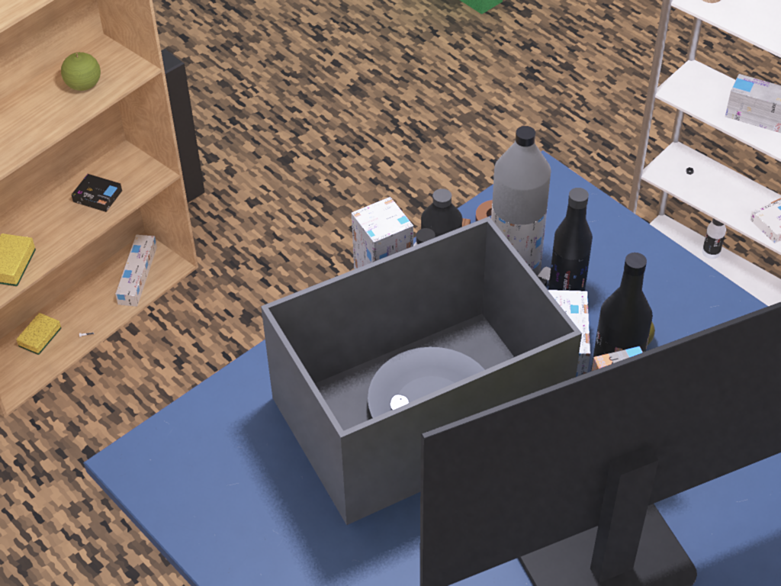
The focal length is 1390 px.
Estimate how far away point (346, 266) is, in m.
3.408
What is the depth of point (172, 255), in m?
3.428
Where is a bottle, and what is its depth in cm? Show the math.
Pixel: (572, 246)
Edge pixels: (554, 237), (591, 242)
Span in the image = √((591 - 554)² + (242 - 237)²) = 37 px
True span ≈ 5.7 cm
Distance from the camera = focal length × true span / span in the image = 1390 × 5.7 / 37 = 214.1 cm
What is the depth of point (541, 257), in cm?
229.2
